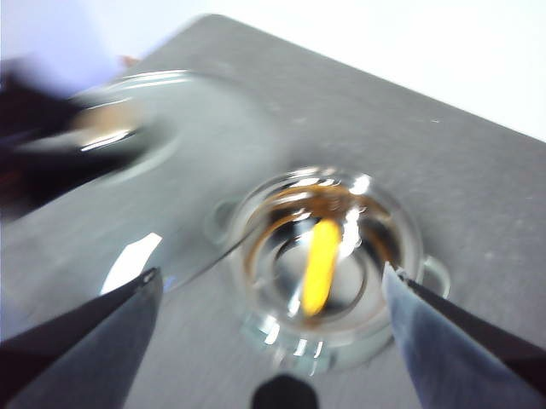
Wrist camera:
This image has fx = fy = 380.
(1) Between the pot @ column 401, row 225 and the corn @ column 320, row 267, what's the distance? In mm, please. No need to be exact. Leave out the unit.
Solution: 114
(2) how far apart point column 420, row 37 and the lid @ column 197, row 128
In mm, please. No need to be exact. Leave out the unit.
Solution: 447
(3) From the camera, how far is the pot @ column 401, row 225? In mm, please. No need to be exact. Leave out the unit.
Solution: 471
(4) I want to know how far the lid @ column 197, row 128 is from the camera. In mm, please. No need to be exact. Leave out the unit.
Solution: 769
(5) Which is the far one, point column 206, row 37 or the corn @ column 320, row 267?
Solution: point column 206, row 37
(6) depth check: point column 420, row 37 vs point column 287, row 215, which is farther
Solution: point column 420, row 37
